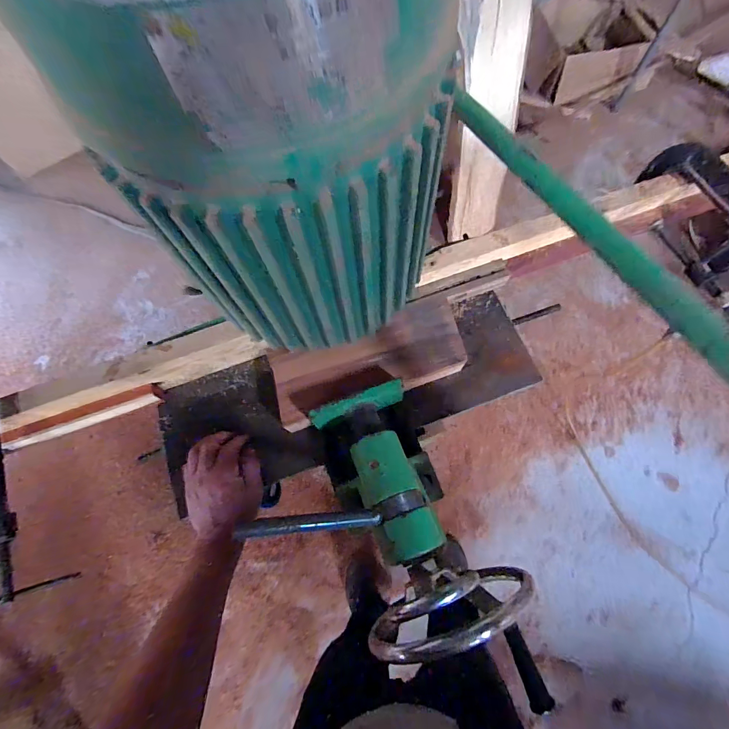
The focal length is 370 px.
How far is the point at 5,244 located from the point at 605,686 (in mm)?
2840

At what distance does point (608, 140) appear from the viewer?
188.1 centimetres

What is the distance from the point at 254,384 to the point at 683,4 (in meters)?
2.342

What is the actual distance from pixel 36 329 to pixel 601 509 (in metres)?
2.337

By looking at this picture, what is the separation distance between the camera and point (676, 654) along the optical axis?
1.106 m

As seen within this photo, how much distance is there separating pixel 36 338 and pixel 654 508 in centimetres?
247.3

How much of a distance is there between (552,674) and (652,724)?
0.270 m

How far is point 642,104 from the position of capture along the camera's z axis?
1.780m

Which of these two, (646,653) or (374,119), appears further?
(646,653)

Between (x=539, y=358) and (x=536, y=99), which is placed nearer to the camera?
(x=539, y=358)

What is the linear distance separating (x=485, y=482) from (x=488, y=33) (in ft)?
4.421

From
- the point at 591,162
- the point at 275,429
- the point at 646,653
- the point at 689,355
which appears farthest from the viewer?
the point at 591,162

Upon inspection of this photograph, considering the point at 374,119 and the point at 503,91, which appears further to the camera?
the point at 503,91

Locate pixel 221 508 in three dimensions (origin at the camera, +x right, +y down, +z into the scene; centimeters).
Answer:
(-17.1, 17.3, 44.5)

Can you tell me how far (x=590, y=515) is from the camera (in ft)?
4.168

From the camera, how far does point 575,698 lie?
43.18 inches

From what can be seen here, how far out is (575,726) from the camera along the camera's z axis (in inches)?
42.08

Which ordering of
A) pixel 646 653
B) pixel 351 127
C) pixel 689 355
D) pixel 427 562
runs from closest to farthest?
1. pixel 351 127
2. pixel 427 562
3. pixel 646 653
4. pixel 689 355

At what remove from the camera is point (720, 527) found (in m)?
1.195

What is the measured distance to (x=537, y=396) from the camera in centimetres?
137.4

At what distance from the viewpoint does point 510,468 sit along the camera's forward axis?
132.1 cm

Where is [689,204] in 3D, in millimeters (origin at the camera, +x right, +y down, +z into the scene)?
(470, -232, 538)

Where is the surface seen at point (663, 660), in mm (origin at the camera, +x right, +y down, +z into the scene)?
(891, 882, 1108)
